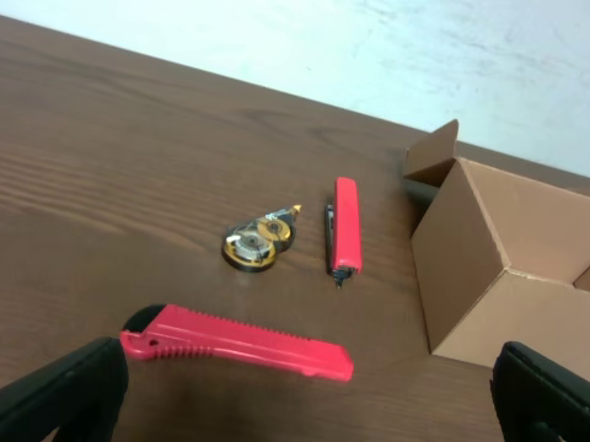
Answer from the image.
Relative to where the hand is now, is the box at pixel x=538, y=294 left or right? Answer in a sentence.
Relative to the end effector, the box at pixel x=538, y=294 falls on the right.

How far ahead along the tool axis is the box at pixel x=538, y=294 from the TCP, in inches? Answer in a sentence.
The approach-axis offset between the TCP and the box at pixel x=538, y=294 is 5 inches.

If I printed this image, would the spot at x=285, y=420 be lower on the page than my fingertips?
Yes.

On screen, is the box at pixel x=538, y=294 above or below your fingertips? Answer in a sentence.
The box at pixel x=538, y=294 appears above the fingertips in the photo.

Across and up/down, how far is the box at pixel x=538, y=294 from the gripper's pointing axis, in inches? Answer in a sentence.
In gripper coordinates, pointing the fingers straight at the box at pixel x=538, y=294 calls for a shift of 6 inches to the right and 3 inches down.

